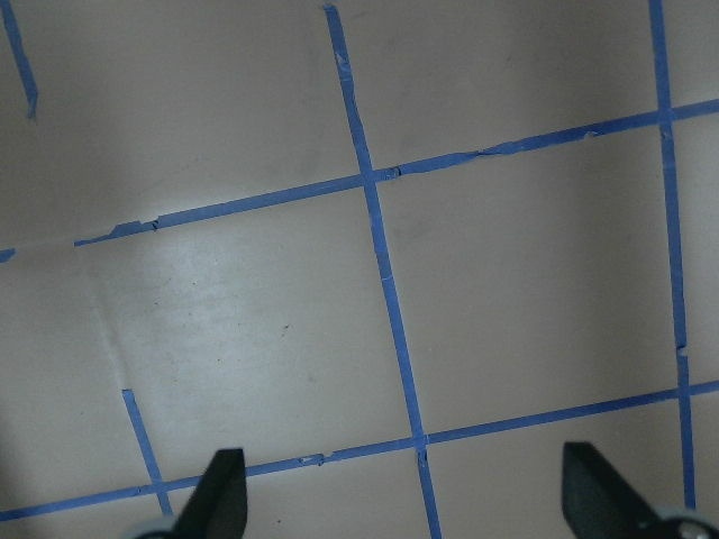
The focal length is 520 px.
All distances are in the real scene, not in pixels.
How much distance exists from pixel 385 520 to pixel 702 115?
0.445 metres

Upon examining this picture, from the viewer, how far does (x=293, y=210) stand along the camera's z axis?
0.429 meters

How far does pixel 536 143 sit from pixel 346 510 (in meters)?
0.371

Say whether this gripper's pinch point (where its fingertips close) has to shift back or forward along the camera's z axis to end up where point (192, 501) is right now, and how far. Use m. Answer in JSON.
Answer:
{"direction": "back", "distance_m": 0.043}

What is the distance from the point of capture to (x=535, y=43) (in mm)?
398

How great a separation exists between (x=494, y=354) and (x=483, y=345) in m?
0.013

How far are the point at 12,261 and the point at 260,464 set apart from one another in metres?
0.279

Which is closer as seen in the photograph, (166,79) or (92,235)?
(166,79)

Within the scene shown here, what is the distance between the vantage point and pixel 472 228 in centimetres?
43.2

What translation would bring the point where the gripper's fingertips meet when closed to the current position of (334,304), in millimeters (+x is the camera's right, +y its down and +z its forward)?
(-35, -27, 288)

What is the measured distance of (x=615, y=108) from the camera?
0.408 meters

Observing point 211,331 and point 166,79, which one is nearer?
point 166,79

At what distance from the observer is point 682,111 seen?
0.408 meters

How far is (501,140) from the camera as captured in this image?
0.415 meters

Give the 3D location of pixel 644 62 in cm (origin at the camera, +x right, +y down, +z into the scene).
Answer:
(21.7, -16.0, 40.0)

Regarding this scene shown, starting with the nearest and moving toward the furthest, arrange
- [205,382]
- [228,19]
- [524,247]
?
[228,19], [524,247], [205,382]

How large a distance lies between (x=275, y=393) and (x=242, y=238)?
14.2 cm

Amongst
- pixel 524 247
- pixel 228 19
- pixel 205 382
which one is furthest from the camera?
pixel 205 382

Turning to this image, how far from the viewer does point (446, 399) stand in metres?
0.467

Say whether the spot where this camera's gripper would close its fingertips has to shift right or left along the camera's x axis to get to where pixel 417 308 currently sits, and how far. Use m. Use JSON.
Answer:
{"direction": "right", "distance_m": 0.036}

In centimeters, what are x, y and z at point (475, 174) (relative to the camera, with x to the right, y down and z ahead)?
(9.2, -7.7, 42.1)

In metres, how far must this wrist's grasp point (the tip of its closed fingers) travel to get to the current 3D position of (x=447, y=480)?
0.361

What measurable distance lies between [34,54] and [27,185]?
4.06 inches

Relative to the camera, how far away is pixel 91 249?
43.8 cm

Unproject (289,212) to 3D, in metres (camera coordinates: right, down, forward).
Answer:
(-0.060, -0.047, 0.430)

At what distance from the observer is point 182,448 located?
0.481 metres

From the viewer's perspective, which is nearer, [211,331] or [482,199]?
[482,199]
